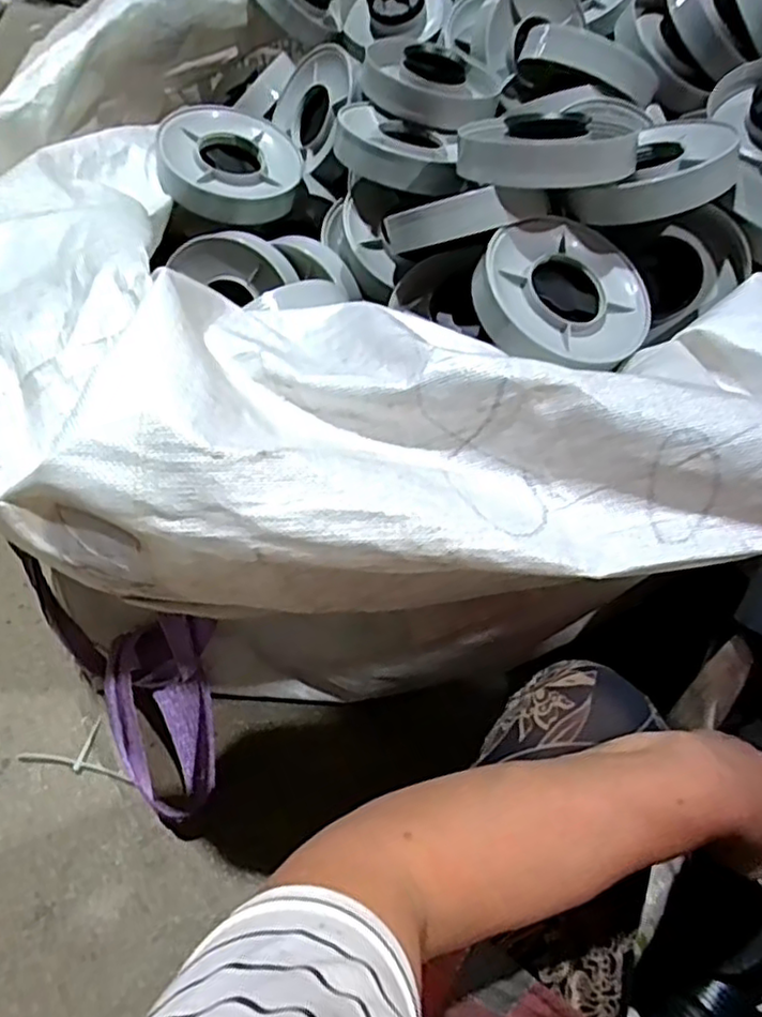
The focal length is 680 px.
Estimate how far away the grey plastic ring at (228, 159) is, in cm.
77.4
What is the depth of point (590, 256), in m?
0.59
